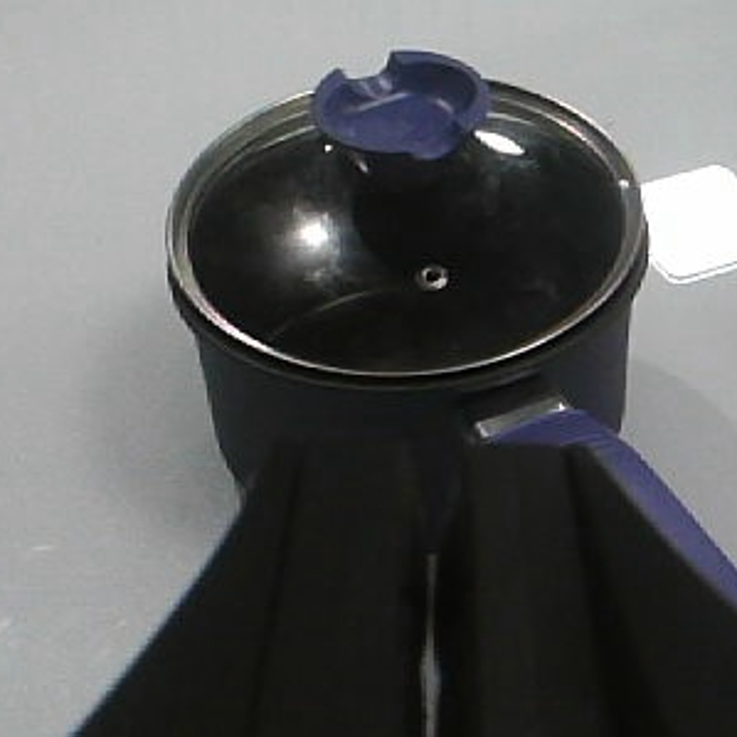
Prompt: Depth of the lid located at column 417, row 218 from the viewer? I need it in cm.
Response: 41 centimeters

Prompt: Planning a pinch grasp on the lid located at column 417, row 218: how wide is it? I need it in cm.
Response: 17 centimeters

